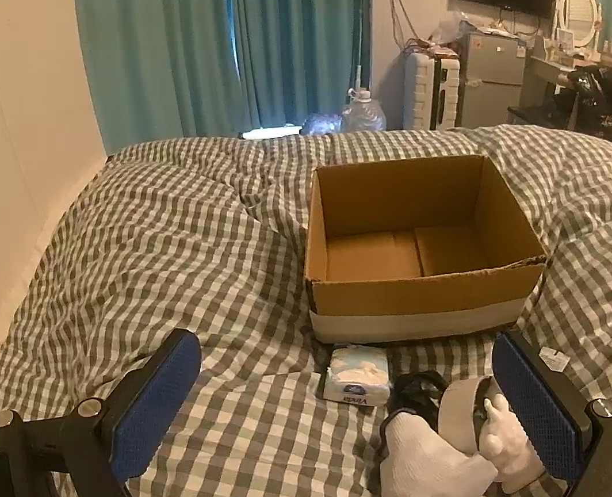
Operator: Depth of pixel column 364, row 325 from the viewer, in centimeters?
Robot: Its depth is about 31.3 centimeters.
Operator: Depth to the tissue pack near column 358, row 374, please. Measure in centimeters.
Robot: It's roughly 29.3 centimeters from the lens.
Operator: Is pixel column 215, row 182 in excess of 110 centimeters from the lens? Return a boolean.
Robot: false
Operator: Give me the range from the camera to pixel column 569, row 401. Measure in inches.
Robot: It's roughly 2.3 inches from the lens.
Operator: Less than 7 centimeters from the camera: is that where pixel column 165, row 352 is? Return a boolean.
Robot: false
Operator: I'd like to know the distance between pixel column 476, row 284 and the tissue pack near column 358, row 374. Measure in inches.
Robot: Around 5.0 inches.
